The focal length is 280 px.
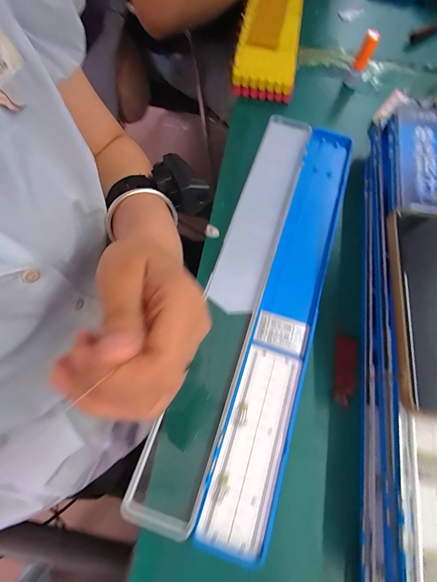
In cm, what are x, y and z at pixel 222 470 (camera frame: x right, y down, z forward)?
(0.3, 14.1, 22.3)

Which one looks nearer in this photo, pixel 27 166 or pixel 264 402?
pixel 27 166

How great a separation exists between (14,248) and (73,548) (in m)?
0.343

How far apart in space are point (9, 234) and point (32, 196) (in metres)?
0.030

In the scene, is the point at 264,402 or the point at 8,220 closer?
the point at 8,220

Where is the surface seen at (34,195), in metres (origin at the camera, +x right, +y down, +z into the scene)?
(-0.128, -0.066, 0.196)

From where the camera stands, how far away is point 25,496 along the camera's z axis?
0.887ft

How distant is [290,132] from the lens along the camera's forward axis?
375 millimetres

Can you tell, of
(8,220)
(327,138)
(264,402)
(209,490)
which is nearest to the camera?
(8,220)

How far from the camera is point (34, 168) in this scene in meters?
0.193

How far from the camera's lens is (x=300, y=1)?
45.4 centimetres

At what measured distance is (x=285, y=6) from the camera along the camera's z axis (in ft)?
1.400

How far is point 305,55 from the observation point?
46.1 centimetres

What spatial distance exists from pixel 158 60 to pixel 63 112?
0.793 meters

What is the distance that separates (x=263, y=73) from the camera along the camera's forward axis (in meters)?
0.375

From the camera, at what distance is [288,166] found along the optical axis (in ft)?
1.145

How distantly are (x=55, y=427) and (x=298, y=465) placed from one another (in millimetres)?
225

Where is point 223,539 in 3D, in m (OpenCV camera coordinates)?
(0.004, 0.183, 0.208)

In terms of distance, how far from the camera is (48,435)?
26.7 cm

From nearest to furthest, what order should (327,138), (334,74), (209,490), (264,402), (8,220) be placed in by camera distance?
(8,220) < (209,490) < (264,402) < (327,138) < (334,74)

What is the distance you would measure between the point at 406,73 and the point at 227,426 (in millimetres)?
611

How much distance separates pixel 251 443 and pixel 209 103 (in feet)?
2.903

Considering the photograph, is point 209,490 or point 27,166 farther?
point 209,490
